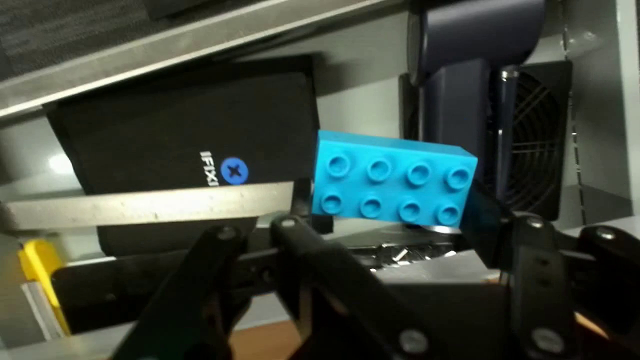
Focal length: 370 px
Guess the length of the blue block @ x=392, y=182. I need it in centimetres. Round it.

~7 cm

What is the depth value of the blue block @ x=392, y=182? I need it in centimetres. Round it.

~15 cm

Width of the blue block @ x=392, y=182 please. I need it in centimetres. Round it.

~3 cm

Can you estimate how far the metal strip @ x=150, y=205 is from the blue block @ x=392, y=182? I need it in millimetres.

~244 mm

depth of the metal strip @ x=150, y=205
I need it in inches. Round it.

~12 in

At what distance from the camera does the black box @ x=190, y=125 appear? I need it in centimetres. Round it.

~30 cm

